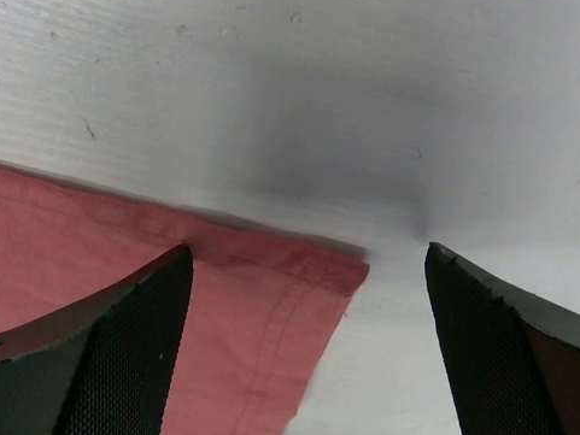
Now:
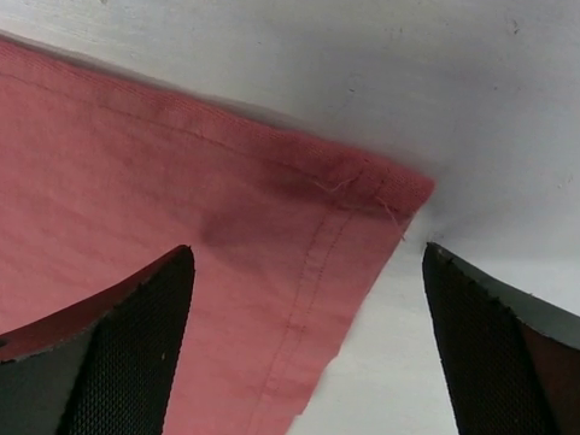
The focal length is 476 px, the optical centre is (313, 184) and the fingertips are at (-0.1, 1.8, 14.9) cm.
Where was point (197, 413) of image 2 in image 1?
out of view
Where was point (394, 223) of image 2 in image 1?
[338, 300]
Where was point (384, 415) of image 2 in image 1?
out of view
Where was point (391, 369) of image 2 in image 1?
[344, 423]
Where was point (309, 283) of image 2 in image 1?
[268, 353]
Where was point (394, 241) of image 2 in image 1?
[339, 315]
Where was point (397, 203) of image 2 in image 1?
[339, 284]
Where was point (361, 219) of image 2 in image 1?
[311, 298]
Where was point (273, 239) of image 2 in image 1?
[236, 318]
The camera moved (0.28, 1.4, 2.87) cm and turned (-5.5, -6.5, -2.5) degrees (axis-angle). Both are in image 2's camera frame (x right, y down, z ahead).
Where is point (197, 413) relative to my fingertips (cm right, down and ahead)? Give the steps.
Same point in image 1: out of view, so can't triangulate
Depth by eye ≈ 26.7 cm
Right of the camera ≈ -6.6 cm
Down from the camera ≈ 13.0 cm
From the fingertips = (right, down, depth) − fingertips = (-6.6, 13.0, 26.7) − (-0.1, 1.8, 14.9) = (-6.5, 11.2, 11.8) cm
Would the fingertips close on that exact spot? no
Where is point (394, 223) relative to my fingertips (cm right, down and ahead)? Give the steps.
Same point in image 1: (338, 300)
Lens distortion: small
Corrected for the turn = (338, 300) rotated by (5.5, 6.5, 2.5) degrees = (388, 256)
Disparity in y = 256 − 223 = 33 px
Pixels from centre = 256 − 184 = 72 px
Depth = (focal length × move down − pixels from centre × move ahead) ÷ disparity = (476 × 1.4 − 72 × 2.87) ÷ 33 = (666.4 − 206.64) ÷ 33 = 459.76 ÷ 33 = 13.9 cm
Right of the camera = (x − centre x) × depth ÷ focal length = (394 − 313) × 13.9 ÷ 476 = 2.4 cm
Down from the camera = (y − centre y) × depth ÷ focal length = (223 − 184) × 13.9 ÷ 476 = 1.1 cm
From the fingertips = (right, down, depth) − fingertips = (2.4, 1.1, 13.9) − (-0.1, 1.8, 14.9) = (2.5, -0.7, -1.0) cm
Would the fingertips close on that exact spot? maybe
